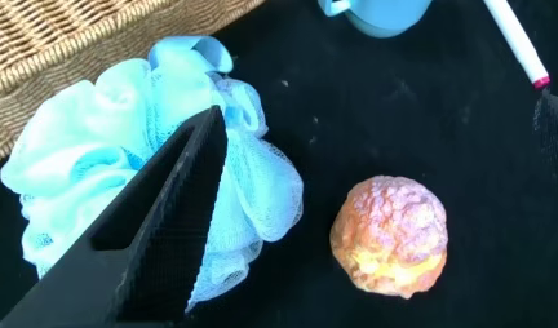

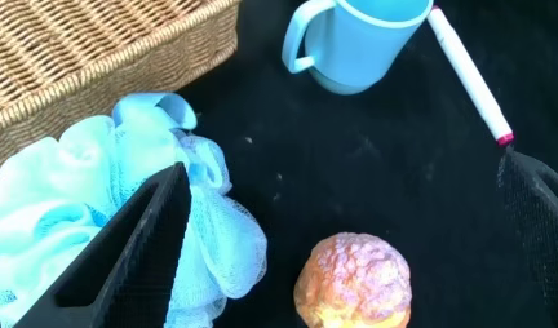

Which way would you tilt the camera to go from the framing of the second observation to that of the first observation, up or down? down
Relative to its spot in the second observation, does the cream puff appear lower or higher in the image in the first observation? higher
